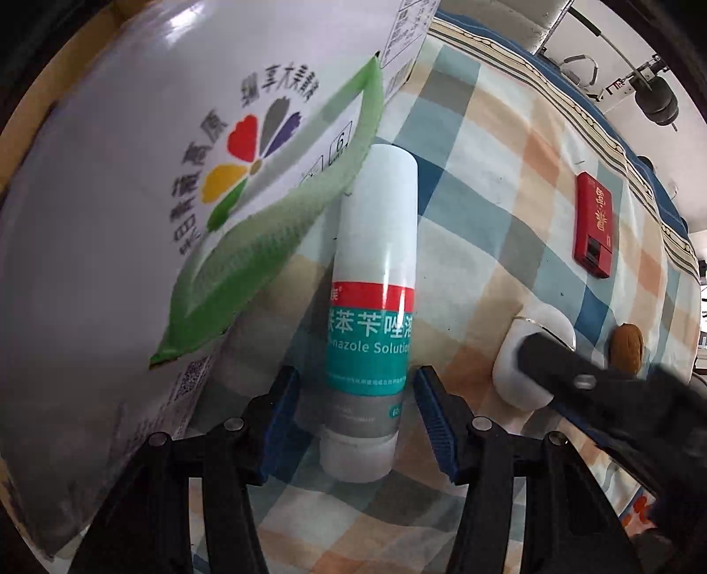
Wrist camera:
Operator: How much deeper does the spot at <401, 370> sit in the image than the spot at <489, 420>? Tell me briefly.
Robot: The spot at <401, 370> is farther by 0.028 m.
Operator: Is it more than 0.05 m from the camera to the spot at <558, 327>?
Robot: Yep
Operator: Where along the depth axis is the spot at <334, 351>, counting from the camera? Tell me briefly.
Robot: I'd say 0.105 m.
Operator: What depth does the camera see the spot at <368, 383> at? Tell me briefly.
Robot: Around 0.099 m.
